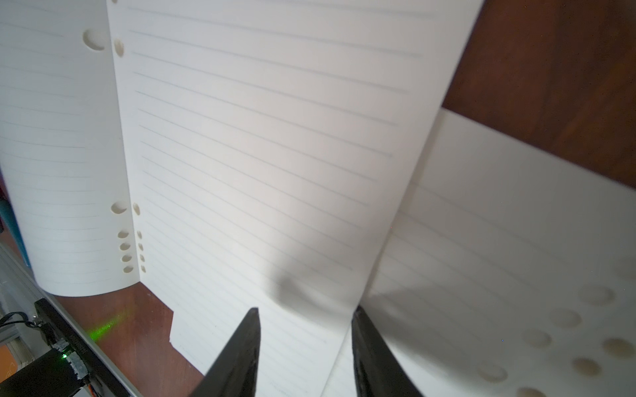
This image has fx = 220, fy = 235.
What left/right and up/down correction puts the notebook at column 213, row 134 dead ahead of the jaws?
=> left 0.042 m / up 0.068 m
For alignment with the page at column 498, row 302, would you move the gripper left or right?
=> right
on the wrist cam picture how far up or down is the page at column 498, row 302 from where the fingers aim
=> up 0.026 m
